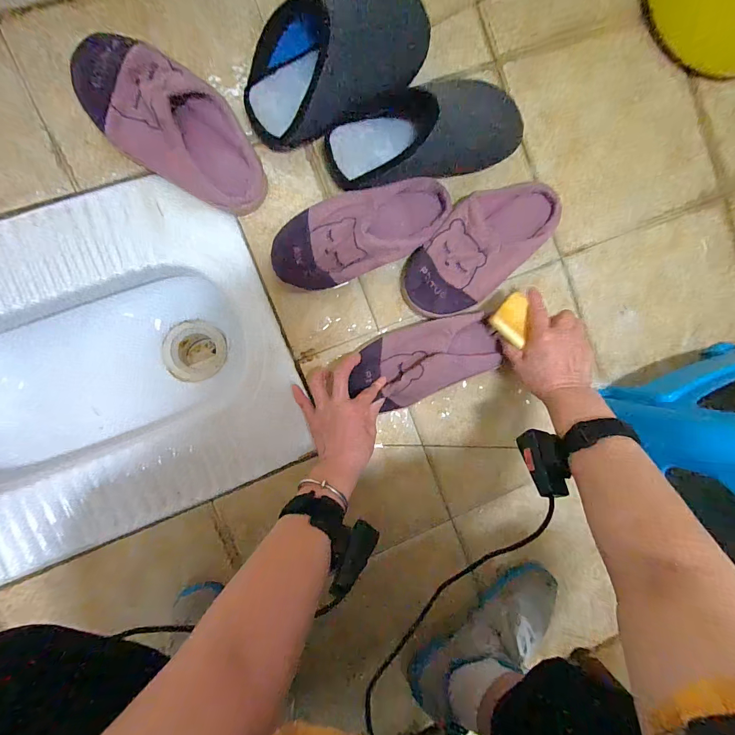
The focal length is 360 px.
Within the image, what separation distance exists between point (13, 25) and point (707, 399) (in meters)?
0.922

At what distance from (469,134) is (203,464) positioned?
0.571 meters

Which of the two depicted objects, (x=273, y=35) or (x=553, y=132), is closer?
(x=273, y=35)

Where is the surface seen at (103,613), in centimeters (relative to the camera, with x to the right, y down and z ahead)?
(-35.4, 33.0, 48.0)

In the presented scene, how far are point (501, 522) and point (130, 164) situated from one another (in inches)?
27.73

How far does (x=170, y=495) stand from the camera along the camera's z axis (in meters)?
0.486

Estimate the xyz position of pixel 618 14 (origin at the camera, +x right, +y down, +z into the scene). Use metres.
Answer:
(0.372, -0.524, 0.532)

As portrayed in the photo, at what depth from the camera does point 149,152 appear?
0.443 meters

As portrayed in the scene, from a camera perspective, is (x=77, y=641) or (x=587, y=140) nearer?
(x=77, y=641)

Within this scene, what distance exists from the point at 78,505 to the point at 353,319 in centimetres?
44.1

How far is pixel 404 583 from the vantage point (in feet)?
1.606

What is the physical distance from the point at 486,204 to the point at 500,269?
89 mm

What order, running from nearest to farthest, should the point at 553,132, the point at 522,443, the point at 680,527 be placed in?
the point at 680,527 < the point at 522,443 < the point at 553,132

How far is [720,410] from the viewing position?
1.374 ft

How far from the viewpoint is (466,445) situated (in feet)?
1.760

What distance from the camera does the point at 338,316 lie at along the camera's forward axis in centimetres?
50.3

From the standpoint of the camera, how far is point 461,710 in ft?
1.385

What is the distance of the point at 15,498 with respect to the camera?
0.465 m

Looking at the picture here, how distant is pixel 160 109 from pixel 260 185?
0.132 metres

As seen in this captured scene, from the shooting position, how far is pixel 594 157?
0.531m

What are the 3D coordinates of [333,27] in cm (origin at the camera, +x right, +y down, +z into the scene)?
(-3.6, -36.0, 38.0)

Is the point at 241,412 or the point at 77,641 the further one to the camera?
the point at 241,412

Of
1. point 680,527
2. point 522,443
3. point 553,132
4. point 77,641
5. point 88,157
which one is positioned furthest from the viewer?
point 553,132
